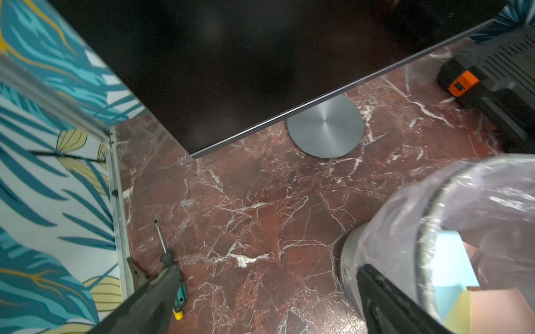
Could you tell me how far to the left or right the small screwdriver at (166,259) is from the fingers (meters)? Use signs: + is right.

-0.205

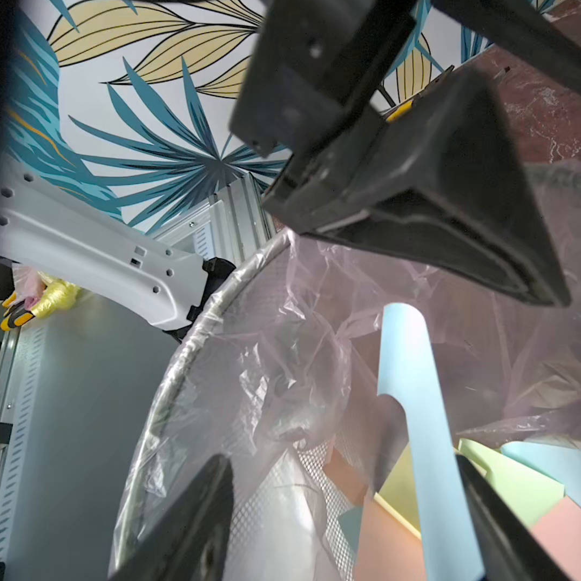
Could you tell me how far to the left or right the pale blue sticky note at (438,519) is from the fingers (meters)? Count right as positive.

0.023

